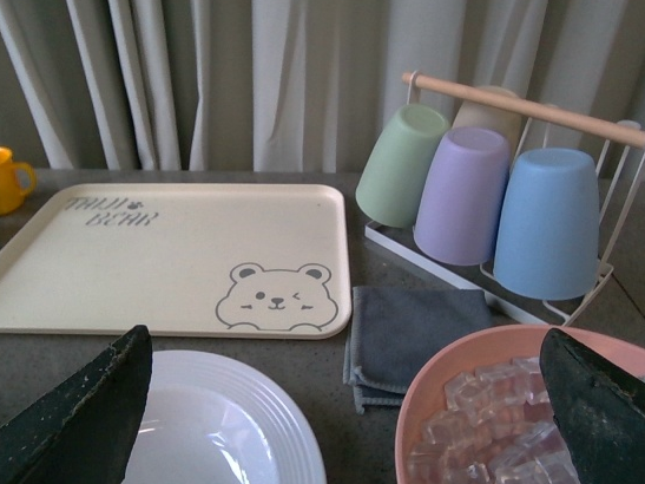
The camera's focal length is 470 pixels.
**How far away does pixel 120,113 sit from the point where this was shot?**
~64.3 centimeters

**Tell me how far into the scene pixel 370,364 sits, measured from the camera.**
~37.3 centimeters

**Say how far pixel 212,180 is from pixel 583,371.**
~62.1 centimeters

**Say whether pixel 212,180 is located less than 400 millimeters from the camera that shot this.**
no

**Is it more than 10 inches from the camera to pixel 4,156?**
yes

